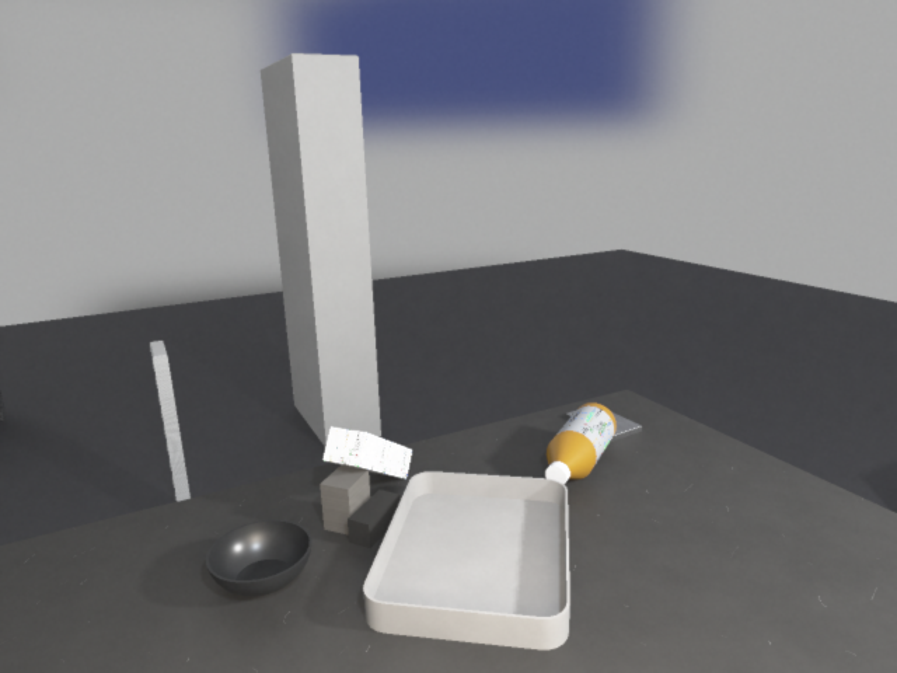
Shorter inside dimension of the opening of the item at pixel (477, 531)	20.4 cm
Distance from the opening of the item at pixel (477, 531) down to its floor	3.3 cm
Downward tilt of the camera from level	17°
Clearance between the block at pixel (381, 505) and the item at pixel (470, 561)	0.6 cm
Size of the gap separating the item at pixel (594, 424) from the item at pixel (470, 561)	1.2 cm
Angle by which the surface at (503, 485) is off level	90°
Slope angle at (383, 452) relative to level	90°
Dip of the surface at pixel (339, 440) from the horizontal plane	56°
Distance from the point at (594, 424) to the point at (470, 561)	31.1 cm
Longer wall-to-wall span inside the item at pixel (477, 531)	25.9 cm
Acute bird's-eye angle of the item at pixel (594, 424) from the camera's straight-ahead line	29°
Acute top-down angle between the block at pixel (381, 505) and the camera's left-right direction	64°
